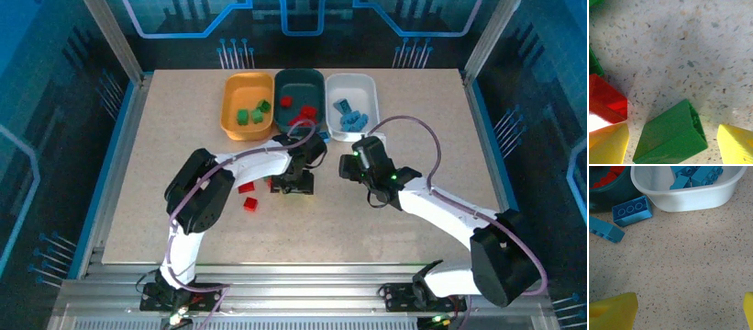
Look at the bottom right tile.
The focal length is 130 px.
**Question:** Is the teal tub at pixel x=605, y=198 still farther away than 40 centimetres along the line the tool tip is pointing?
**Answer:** no

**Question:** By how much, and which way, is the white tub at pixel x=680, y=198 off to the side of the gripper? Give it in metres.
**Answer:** 0.012 metres to the left

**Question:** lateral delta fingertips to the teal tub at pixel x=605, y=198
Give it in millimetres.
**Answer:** 135 millimetres to the left

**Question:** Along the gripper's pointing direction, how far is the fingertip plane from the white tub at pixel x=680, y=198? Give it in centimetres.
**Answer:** 12.9 centimetres

